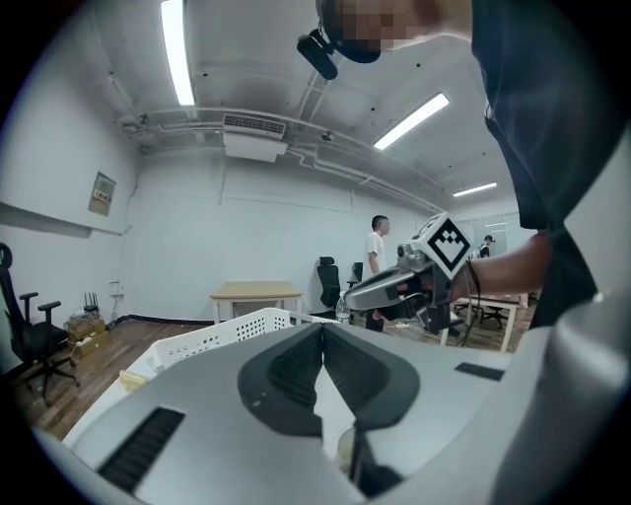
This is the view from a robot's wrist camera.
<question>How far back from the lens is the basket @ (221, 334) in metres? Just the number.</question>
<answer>0.30</answer>
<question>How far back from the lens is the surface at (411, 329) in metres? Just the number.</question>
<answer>1.98</answer>
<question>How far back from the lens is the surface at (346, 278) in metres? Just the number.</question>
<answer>3.00</answer>
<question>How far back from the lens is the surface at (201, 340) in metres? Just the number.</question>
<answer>0.25</answer>
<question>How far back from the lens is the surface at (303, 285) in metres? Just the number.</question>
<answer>2.66</answer>
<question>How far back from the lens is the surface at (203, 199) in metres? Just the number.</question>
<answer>2.04</answer>
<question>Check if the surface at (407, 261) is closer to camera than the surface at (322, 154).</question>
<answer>yes</answer>
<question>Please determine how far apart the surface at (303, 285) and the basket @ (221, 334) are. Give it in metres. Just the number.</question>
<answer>2.39</answer>
